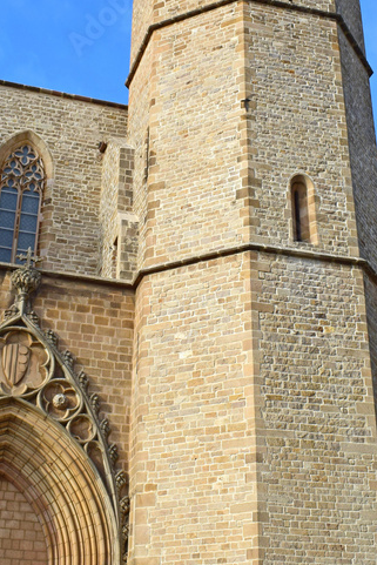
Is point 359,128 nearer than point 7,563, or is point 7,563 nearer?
point 7,563

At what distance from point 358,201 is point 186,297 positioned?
8.99ft

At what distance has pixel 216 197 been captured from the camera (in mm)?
11526

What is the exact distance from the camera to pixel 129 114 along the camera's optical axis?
569 inches

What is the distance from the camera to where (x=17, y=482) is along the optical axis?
11.3 meters

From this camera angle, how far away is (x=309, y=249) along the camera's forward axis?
11.3 m

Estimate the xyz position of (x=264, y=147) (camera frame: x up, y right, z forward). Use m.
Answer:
(1.70, 0.96, 11.71)

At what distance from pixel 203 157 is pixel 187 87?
1.21m

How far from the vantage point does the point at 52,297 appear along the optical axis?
38.6ft

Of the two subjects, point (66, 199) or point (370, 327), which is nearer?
point (370, 327)

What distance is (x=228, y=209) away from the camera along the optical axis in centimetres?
1137

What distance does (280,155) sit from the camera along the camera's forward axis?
1175 centimetres

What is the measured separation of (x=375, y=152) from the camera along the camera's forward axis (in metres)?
13.6

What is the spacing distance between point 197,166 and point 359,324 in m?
2.85

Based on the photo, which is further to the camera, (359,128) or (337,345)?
(359,128)

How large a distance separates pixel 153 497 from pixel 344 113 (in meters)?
5.62

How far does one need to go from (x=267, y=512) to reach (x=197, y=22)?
6719 mm

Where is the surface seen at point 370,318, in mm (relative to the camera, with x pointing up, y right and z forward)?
(-442, 2235, 11504)

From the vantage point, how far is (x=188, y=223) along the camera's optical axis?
11.6 meters

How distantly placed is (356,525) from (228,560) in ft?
4.88

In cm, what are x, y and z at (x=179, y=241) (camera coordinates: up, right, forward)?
(51, -12, 1155)
